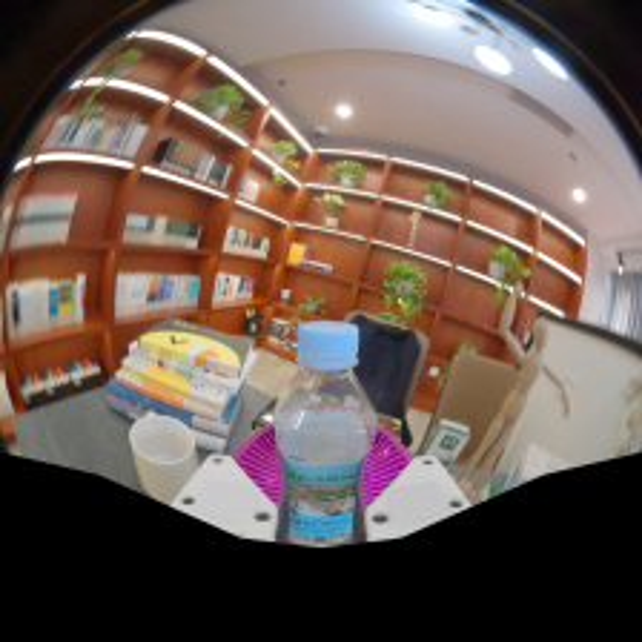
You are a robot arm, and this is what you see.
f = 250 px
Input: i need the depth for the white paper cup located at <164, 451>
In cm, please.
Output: approx. 24.0 cm
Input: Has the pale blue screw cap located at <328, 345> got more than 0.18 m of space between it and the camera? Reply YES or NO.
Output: NO
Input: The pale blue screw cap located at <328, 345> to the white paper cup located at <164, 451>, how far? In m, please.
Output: approx. 0.297 m
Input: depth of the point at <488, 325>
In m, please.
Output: approx. 1.976 m
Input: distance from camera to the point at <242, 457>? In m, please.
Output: approx. 0.093 m
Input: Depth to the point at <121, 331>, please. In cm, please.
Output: approx. 120.2 cm
